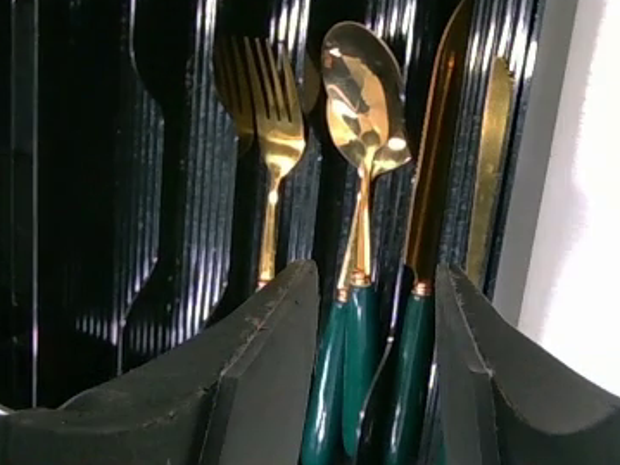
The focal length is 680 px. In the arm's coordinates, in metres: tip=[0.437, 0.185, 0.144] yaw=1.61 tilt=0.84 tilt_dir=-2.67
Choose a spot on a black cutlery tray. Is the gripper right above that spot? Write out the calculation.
Black cutlery tray: at (75, 127)
Going straight down, the gripper lands at: (482, 223)
Offset right in the picture ~ -0.201 m
Offset up in the picture ~ 0.027 m
Picture right, in the arm's axes = (cos(yaw), sin(yaw)) = (cos(1.61), sin(1.61)) = (-0.039, 0.999)
Picture up, in the arm's axes = (-sin(yaw), cos(yaw)) = (-0.999, -0.039)
Move = offset right * picture right + offset up * picture up = -0.201 * (-0.039, 0.999) + 0.027 * (-0.999, -0.039) = (-0.019, -0.202) m
New position = tip + move = (0.437, 0.185) + (-0.019, -0.202) = (0.418, -0.017) m
Distance to move = sqrt((-0.019)**2 + (-0.202)**2) = 0.203 m
Lined up (within 0.02 m)? 0.203 >= 0.02, so no
